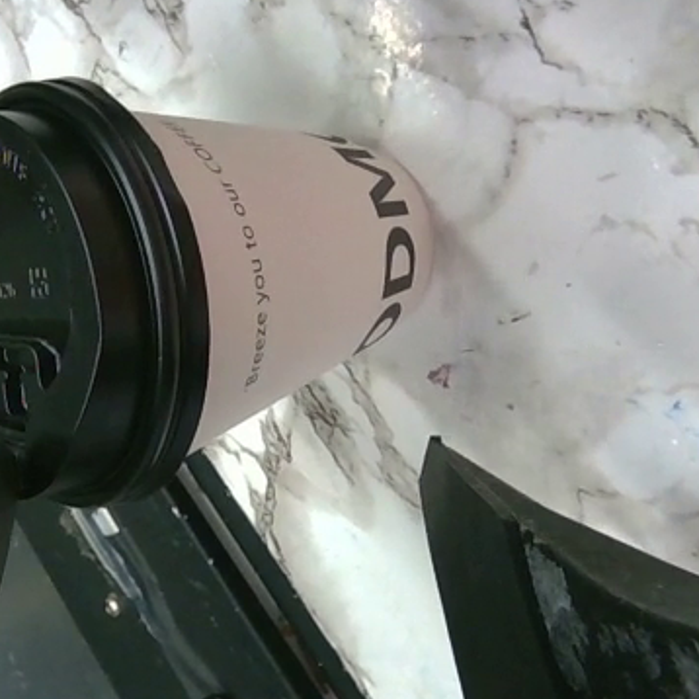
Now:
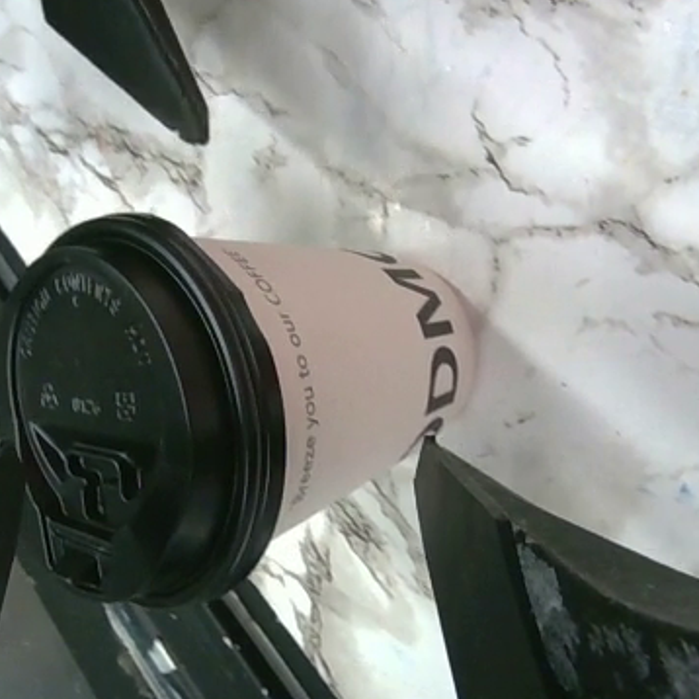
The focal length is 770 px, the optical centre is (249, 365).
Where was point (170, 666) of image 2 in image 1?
[114, 530]
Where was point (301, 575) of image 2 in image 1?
[259, 453]
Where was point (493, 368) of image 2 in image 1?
[491, 260]
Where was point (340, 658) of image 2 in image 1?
[292, 537]
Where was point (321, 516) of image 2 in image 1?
[286, 399]
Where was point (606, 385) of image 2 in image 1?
[613, 291]
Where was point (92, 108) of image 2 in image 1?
out of view
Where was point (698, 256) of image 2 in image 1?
out of view
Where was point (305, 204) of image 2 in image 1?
[302, 54]
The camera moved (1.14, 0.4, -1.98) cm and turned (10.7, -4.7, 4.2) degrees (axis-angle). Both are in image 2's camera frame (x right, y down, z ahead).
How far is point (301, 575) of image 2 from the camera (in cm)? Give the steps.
Same point in image 1: (259, 453)
Lens distortion: small
Without the rotation = (259, 453) rotated by (-10.7, 4.7, -4.2) degrees = (336, 601)
Disparity in x = 336 − 301 = 35 px
Pixels from centre = 336 − 249 = 87 px
Depth = (focal length × move right − pixels from centre × move ahead) / disparity = (770 × 1.14 − 87 × (-1.98)) / 35 = (877.8 − (-172.26)) / 35 = 1050.06 / 35 = 30.0 cm
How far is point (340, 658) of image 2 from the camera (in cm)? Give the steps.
Same point in image 1: (292, 537)
Lens distortion: small
Without the rotation = (292, 537) rotated by (-10.7, 4.7, -4.2) degrees = (380, 692)
Disparity in x = 380 − 340 = 40 px
Pixels from centre = 380 − 249 = 131 px
Depth = (focal length × move right − pixels from centre × move ahead) / disparity = (770 × 1.14 − 131 × (-1.98)) / 40 = (877.8 − (-259.38)) / 40 = 1137.18 / 40 = 28.4 cm
